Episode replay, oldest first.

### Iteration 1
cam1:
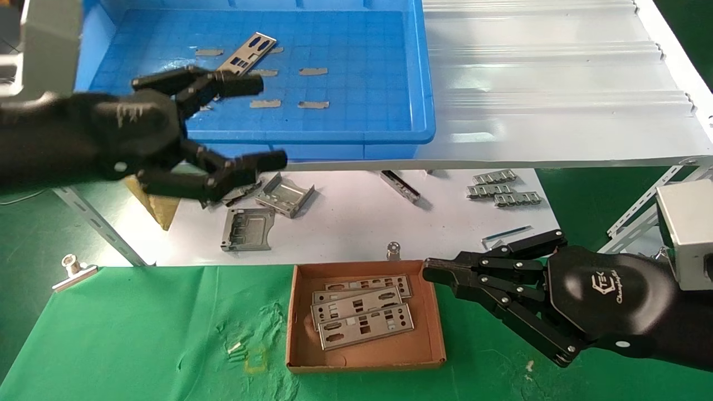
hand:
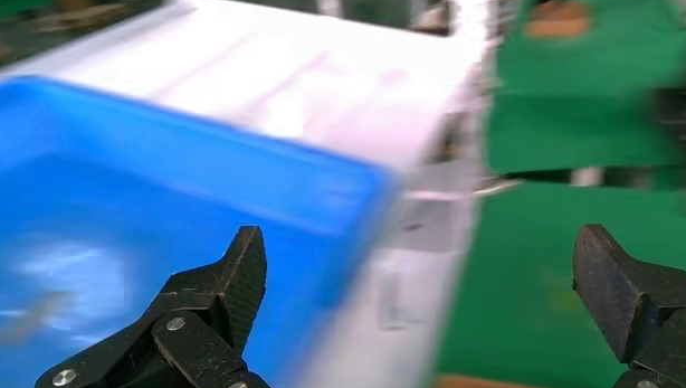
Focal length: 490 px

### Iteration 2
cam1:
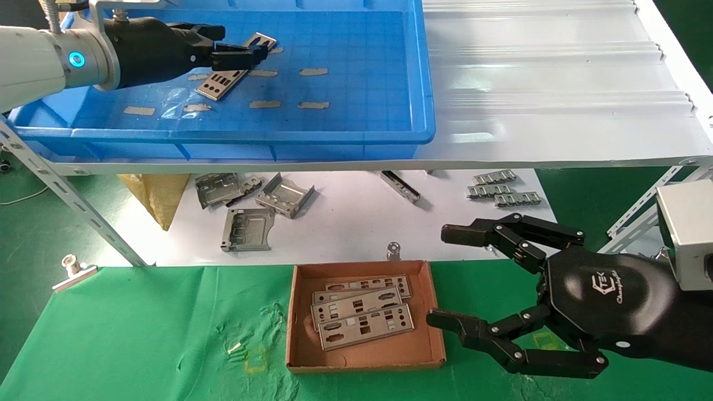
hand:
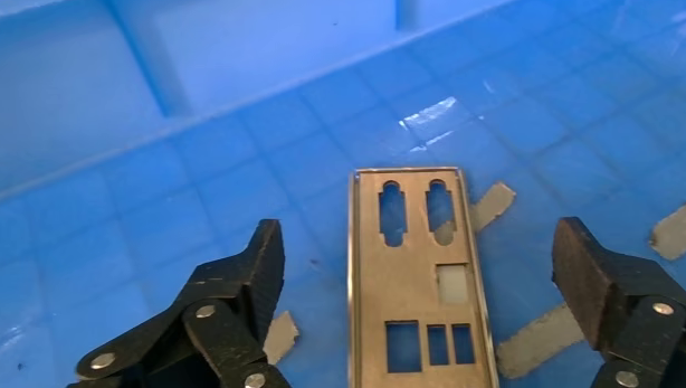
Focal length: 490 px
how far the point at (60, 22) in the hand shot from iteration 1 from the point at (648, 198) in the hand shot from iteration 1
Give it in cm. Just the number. 330.5
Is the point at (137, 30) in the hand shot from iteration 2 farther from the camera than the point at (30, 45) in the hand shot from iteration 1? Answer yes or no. No
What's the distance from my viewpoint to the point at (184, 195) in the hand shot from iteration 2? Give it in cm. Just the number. 27.4
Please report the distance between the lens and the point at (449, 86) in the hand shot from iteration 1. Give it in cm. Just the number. 56.3
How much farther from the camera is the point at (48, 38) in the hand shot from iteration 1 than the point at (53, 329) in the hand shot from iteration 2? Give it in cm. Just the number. 279.2
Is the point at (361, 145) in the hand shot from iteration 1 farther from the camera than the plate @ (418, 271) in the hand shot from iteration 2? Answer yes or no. Yes
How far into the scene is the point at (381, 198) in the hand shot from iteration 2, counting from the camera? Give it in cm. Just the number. 26.0
